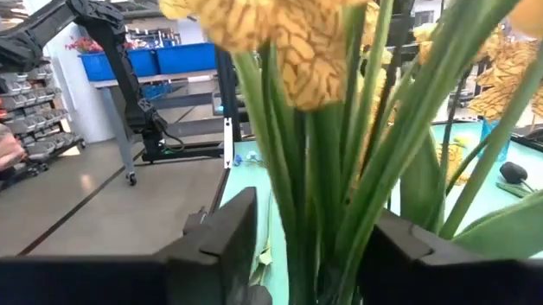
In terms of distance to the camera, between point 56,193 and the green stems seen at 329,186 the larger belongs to point 56,193.
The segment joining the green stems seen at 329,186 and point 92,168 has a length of 3.87 metres.
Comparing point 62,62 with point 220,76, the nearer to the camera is point 220,76.
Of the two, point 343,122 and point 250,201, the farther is point 250,201.
